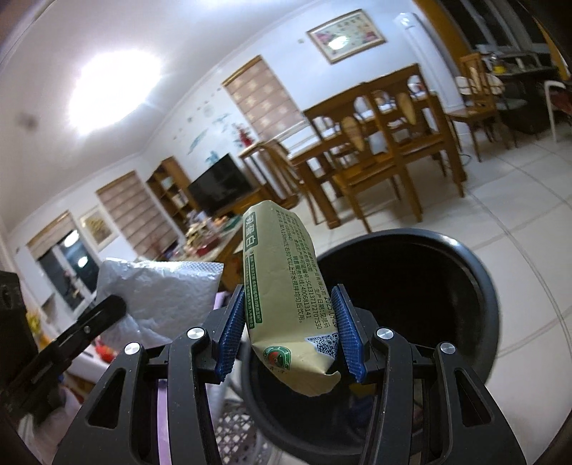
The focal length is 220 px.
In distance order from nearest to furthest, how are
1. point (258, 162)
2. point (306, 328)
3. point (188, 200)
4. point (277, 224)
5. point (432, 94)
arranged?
point (306, 328) → point (277, 224) → point (432, 94) → point (258, 162) → point (188, 200)

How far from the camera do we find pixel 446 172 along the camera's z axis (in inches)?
65.20

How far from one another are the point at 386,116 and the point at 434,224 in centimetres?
80.6

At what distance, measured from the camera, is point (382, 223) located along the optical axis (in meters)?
1.67

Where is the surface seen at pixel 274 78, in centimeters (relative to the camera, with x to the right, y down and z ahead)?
(-20.6, -249.5, 278.5)

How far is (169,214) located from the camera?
4.30 metres

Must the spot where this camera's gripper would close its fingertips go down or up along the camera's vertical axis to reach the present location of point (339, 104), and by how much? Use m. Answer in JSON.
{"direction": "up", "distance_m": 0.817}

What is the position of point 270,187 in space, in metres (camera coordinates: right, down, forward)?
(-0.278, -0.833, 3.525)

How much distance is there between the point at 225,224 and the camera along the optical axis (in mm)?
2317

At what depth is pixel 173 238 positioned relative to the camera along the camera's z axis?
13.844ft

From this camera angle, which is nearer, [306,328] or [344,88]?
[306,328]

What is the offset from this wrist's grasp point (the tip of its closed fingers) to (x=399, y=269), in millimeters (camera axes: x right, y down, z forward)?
(149, 3, 139)

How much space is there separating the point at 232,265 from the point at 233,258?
0.10 metres

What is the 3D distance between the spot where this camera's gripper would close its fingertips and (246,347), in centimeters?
18.4

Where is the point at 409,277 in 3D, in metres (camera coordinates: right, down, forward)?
(0.161, 0.050, 0.260)

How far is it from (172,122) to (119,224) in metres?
2.22

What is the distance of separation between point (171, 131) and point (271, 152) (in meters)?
2.94

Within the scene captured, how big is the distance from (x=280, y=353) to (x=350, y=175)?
1.44m

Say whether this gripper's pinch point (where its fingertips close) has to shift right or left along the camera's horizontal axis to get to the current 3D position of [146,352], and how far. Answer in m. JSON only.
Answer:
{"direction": "left", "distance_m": 0.055}

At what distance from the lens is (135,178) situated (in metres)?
3.76

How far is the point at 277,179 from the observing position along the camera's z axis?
334.3 cm

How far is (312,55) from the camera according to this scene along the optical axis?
96.03 inches

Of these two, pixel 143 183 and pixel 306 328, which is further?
pixel 143 183

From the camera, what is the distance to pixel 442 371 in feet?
0.17

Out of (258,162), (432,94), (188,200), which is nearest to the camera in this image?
(432,94)

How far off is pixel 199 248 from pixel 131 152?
3.55 metres

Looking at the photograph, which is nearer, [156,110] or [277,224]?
[277,224]
